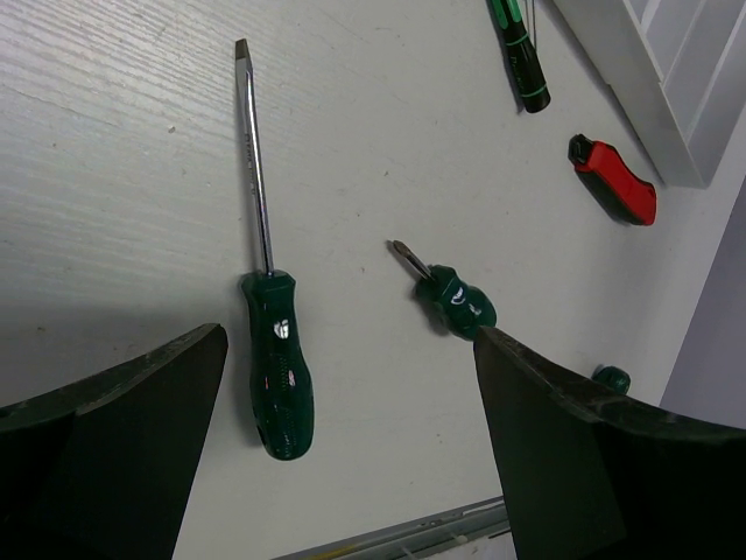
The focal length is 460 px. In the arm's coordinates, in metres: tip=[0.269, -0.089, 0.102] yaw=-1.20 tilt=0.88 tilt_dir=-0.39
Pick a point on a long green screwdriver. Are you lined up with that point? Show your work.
Long green screwdriver: pixel (281, 378)
Going straight down, the gripper lands at: (239, 281)
Error right in the image ≈ 0.009 m
Error up in the image ≈ -0.045 m
Image right, in the arm's axes = (cos(yaw), sin(yaw)) = (cos(-1.20), sin(-1.20)) = (0.362, -0.932)
Image up, in the arm's axes = (-sin(yaw), cos(yaw)) = (0.932, 0.362)
Move = error right × image right + error up × image up = 0.009 × (0.362, -0.932) + (-0.045) × (0.932, 0.362) = (-0.039, -0.025) m
New position = tip + move = (0.269, -0.089) + (-0.039, -0.025) = (0.230, -0.114) m
Length of the move = √((-0.039)² + (-0.025)²) = 0.046 m
Lined up (within 0.02 m)? 0.046 ≥ 0.02, so no
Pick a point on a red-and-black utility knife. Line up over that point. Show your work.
Red-and-black utility knife: pixel (627, 197)
Going straight down, the gripper lands at: (239, 281)
Error right in the image ≈ 0.354 m
Error up in the image ≈ 0.016 m
Image right, in the arm's axes = (cos(yaw), sin(yaw)) = (cos(-1.20), sin(-1.20)) = (0.362, -0.932)
Image up, in the arm's axes = (-sin(yaw), cos(yaw)) = (0.932, 0.362)
Move = error right × image right + error up × image up = 0.354 × (0.362, -0.932) + 0.016 × (0.932, 0.362) = (0.143, -0.324) m
New position = tip + move = (0.269, -0.089) + (0.143, -0.324) = (0.412, -0.413) m
Length of the move = √(0.143² + (-0.324)²) = 0.354 m
Lined up to begin with (within 0.02 m)? 0.354 ≥ 0.02, so no
